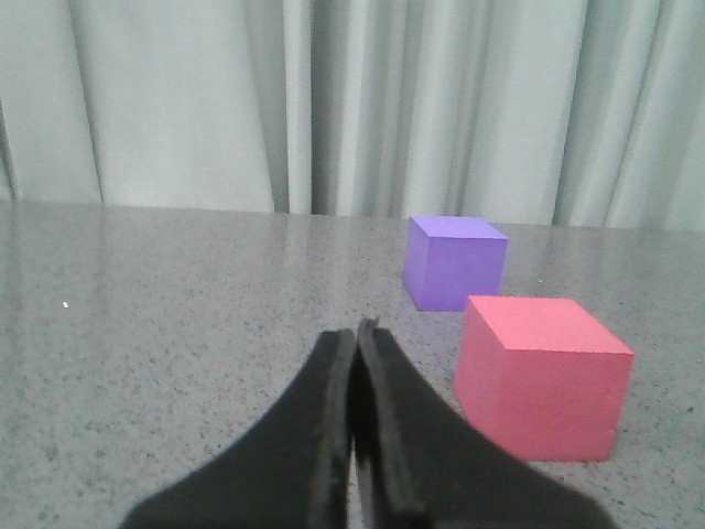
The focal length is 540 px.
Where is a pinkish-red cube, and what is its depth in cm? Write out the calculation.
Position in the image: (542, 374)
Edge pixels: (459, 364), (625, 392)
Size in the image = sqrt((625 - 459)^2 + (392 - 364)^2) = 168 px
True size: about 8.0 cm
Depth = focal length * true size / size in the image = 540 * 8.0 / 168 = 25.7 cm
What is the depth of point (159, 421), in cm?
26.2
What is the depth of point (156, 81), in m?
0.597
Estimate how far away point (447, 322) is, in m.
0.390
